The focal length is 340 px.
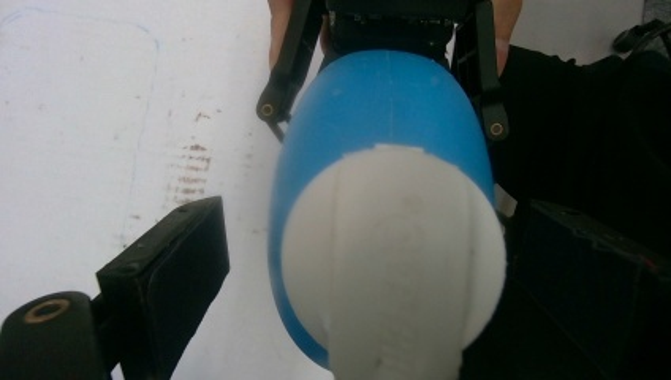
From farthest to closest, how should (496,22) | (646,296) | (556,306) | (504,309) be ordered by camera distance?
1. (504,309)
2. (496,22)
3. (556,306)
4. (646,296)

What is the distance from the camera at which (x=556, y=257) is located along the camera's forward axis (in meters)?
0.093

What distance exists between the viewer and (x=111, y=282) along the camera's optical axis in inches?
2.81

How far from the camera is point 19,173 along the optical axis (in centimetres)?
35.8

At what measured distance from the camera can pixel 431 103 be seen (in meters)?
0.065

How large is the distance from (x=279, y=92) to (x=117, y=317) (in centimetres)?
9.8

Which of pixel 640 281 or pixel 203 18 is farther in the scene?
pixel 203 18

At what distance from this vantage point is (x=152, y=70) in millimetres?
360

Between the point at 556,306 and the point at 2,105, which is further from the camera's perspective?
the point at 2,105

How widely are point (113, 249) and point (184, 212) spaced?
1.034ft

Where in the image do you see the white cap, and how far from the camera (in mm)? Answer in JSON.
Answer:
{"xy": [396, 262], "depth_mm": 47}

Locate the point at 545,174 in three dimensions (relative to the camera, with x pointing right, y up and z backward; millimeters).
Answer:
(257, 19, -419)

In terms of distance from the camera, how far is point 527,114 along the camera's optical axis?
0.430 meters

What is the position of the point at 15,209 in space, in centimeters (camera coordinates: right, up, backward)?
(-33.6, -2.0, -35.7)

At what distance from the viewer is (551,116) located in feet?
1.370

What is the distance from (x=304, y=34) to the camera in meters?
0.131

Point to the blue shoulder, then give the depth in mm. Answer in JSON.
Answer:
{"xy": [380, 102], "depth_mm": 65}

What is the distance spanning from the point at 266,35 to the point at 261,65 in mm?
32

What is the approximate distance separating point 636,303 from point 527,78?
0.442m
